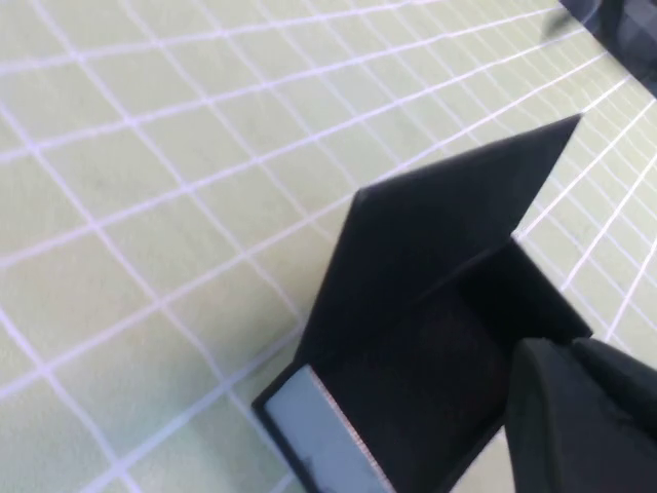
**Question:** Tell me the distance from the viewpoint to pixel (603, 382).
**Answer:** 3.4 in.

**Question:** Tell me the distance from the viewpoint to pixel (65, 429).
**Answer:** 7.6 in.

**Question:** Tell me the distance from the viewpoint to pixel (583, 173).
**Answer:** 19.5 in.

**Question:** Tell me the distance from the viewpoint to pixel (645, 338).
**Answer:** 15.6 in.

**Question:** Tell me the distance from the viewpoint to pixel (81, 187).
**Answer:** 9.6 in.

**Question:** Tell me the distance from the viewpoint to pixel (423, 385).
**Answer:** 10.8 in.

